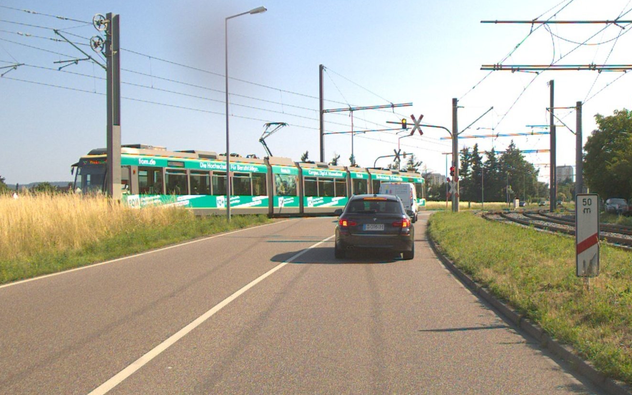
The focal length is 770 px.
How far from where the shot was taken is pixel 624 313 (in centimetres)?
777

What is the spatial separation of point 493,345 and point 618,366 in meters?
1.82

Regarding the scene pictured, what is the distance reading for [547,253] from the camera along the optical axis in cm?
1321

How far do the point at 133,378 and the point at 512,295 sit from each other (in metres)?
5.75

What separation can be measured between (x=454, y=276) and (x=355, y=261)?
3.49 meters

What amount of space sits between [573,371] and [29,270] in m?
10.8

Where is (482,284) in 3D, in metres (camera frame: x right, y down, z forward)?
(2.65, 1.32, 12.20)

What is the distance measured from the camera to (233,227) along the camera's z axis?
29888 mm

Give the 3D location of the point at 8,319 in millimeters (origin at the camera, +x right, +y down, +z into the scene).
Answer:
(-3657, 1385, 9451)

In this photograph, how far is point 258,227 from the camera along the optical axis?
3134 centimetres

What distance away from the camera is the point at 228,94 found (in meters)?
32.5

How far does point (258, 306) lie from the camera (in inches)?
416

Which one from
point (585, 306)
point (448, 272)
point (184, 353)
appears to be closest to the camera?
point (184, 353)

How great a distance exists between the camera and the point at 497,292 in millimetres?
11188

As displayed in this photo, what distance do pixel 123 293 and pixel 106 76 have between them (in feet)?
58.3

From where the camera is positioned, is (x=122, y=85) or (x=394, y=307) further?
(x=122, y=85)

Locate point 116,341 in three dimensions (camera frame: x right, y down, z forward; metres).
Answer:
(-2.04, 1.41, 8.05)

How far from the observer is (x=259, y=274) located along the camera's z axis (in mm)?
14515

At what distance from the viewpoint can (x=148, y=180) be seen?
36472 mm

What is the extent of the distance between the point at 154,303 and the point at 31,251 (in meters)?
8.20

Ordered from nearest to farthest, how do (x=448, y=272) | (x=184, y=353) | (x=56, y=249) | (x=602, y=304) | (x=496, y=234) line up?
(x=184, y=353) → (x=602, y=304) → (x=448, y=272) → (x=56, y=249) → (x=496, y=234)

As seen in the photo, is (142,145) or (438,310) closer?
(438,310)

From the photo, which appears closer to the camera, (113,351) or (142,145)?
(113,351)
